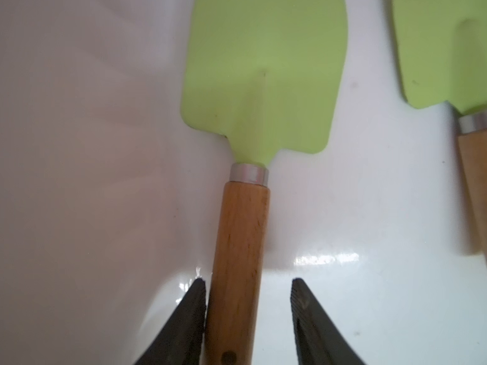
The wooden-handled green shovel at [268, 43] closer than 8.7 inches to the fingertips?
Yes
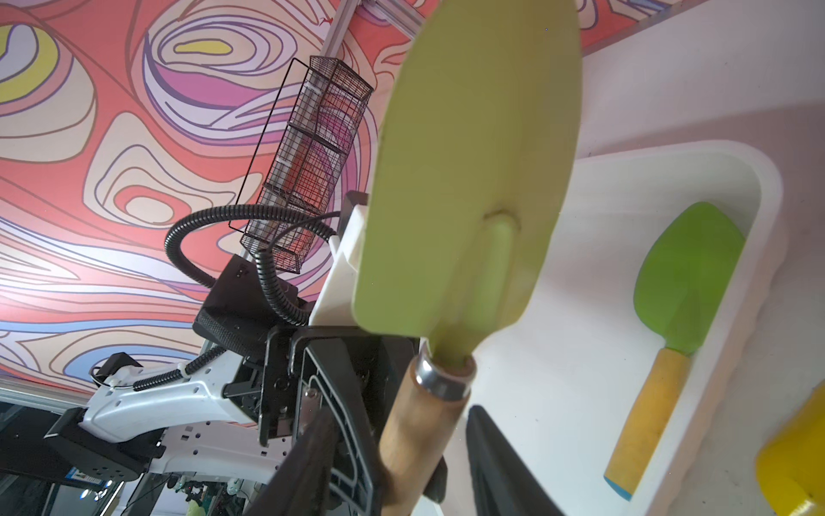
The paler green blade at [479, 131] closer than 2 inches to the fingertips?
No
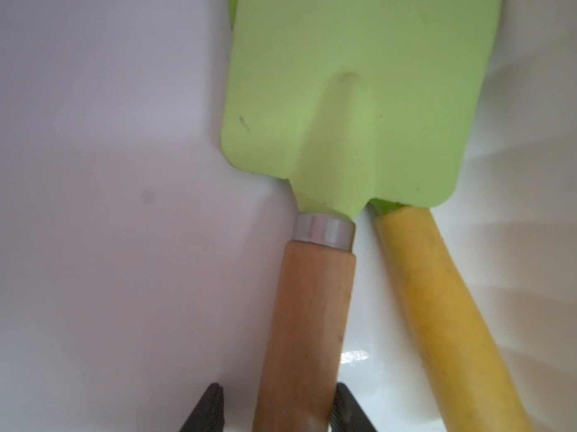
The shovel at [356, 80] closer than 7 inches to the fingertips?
Yes
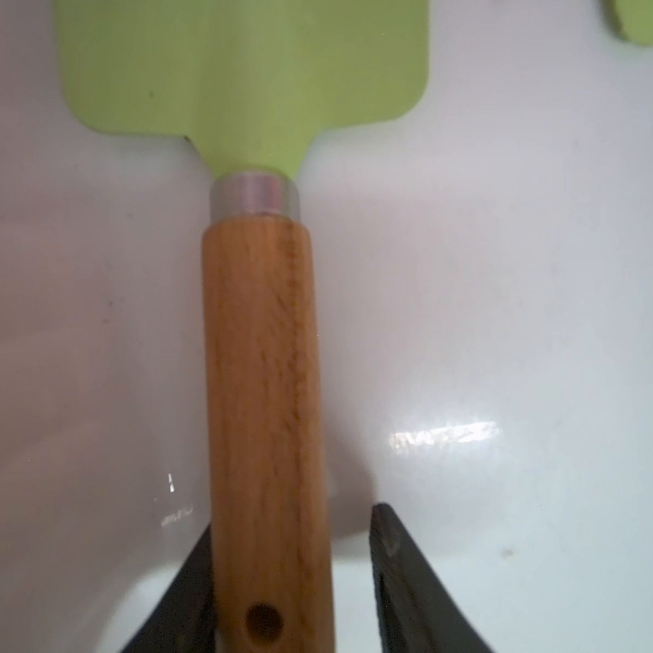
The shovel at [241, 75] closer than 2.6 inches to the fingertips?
No
